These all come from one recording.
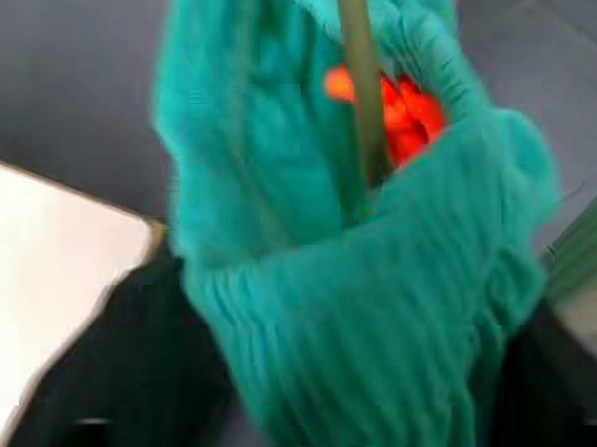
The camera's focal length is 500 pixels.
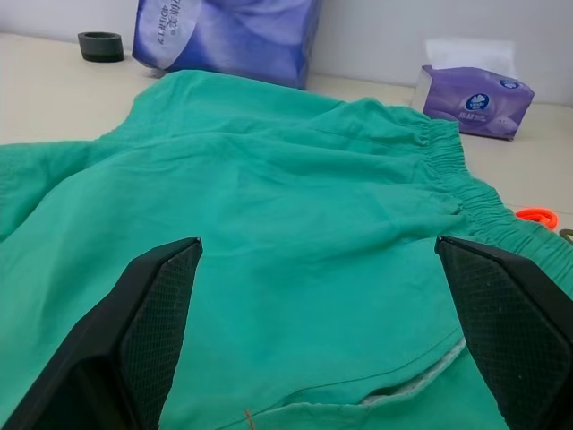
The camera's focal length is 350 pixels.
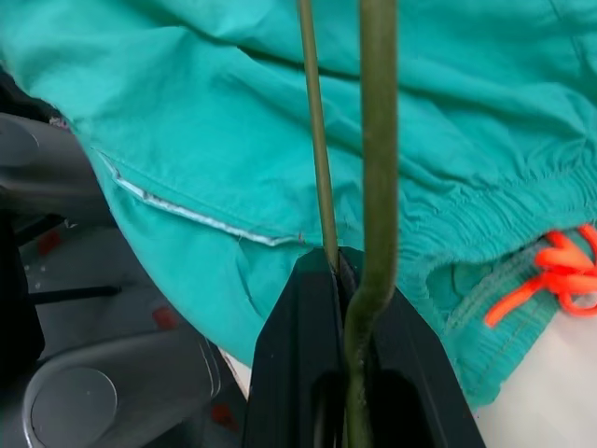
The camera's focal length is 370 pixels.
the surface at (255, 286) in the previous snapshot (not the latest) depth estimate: 18.7 cm
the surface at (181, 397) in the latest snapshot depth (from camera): 33.2 cm
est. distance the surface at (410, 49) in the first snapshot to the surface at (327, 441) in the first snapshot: 6.7 cm
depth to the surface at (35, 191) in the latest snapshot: 34.7 cm
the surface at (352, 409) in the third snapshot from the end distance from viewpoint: 6.1 cm
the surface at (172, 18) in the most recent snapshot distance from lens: 16.8 cm
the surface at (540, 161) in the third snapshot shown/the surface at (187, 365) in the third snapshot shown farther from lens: the surface at (187, 365) in the third snapshot shown
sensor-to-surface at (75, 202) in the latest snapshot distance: 38.8 cm
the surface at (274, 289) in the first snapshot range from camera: 6.3 cm
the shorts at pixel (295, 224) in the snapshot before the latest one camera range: 23.2 cm
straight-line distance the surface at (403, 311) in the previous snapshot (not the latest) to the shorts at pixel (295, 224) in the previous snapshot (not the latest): 8.4 cm
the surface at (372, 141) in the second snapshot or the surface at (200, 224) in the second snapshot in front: the surface at (200, 224) in the second snapshot
